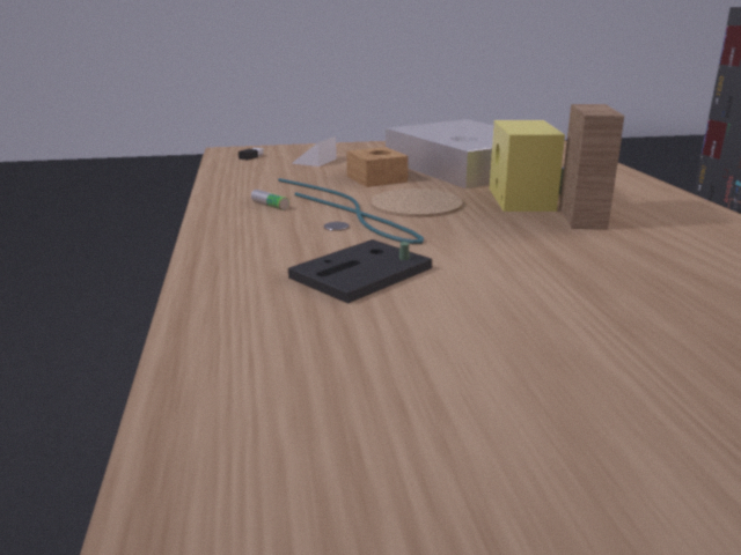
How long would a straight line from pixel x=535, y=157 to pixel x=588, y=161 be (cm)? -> 7.0
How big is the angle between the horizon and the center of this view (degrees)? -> 23
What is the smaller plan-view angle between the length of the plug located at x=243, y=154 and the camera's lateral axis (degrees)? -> 57
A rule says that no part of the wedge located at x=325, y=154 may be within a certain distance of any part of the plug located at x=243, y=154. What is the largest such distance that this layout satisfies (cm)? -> 6.2
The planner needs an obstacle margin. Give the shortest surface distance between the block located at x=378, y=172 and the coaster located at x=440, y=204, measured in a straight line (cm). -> 3.9
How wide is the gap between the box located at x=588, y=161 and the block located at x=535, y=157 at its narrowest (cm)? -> 0.5
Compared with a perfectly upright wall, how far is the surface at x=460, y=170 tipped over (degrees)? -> 0
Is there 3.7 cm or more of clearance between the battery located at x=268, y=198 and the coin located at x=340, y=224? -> Yep.
